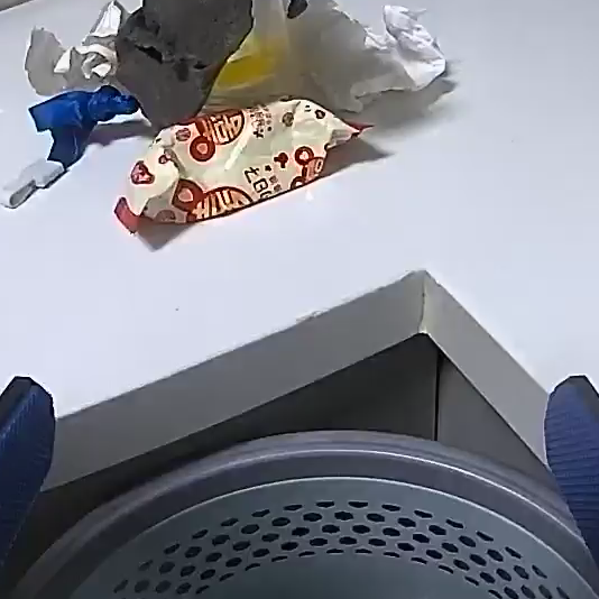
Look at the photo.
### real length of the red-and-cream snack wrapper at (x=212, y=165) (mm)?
About 106 mm

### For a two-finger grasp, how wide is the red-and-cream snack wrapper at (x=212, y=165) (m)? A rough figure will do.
About 0.04 m

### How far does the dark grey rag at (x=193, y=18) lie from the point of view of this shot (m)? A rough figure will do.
About 0.30 m

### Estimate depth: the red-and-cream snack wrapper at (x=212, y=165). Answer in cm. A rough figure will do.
About 30 cm

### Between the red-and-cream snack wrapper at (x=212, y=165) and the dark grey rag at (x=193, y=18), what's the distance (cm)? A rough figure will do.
About 7 cm

